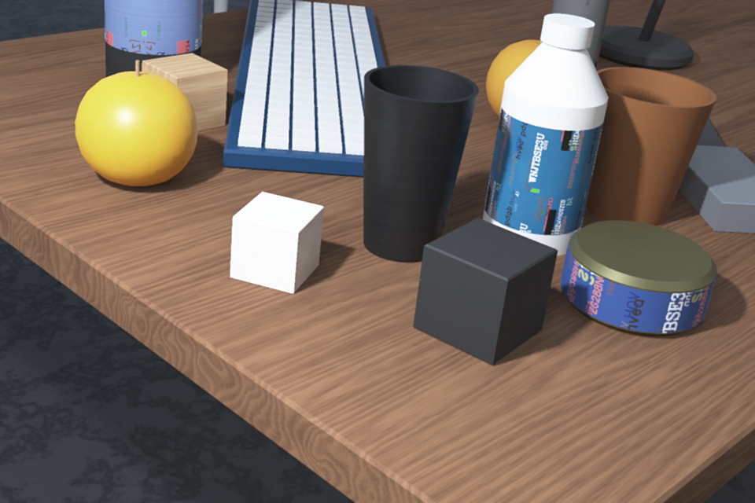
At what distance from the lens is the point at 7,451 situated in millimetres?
1377

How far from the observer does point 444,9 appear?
1.216m

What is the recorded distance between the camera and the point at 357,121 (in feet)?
2.634

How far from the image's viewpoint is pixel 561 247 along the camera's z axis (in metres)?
0.669

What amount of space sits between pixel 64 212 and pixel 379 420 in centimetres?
27.1

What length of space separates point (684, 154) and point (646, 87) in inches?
2.78

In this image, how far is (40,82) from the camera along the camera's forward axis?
85.7 cm

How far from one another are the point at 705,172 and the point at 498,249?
0.926 ft

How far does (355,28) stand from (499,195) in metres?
0.429

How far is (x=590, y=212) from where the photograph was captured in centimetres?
73.7

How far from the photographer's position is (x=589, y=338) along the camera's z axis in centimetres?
58.2

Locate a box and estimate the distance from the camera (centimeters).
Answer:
[722, 188], 74.2 centimeters

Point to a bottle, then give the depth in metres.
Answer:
[548,137], 0.631 metres

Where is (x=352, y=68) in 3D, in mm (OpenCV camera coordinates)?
(-22, -159, 921)

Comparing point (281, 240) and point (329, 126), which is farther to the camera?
point (329, 126)

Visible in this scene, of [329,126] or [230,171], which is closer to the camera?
[230,171]

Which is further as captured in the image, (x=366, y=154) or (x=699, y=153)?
(x=699, y=153)

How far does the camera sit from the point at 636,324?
0.583m

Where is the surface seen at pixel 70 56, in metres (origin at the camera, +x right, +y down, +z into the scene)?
(-0.268, -0.170, 0.923)
